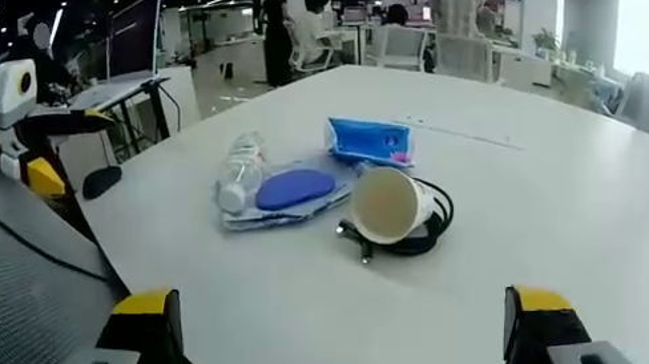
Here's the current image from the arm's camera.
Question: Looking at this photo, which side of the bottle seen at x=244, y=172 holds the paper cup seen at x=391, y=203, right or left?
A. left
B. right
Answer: B

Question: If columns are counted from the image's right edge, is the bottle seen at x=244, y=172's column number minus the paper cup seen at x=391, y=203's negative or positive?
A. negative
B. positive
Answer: B

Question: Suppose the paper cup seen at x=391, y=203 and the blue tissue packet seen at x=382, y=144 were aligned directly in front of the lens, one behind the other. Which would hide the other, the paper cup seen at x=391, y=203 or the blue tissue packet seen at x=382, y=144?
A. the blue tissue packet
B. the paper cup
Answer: B

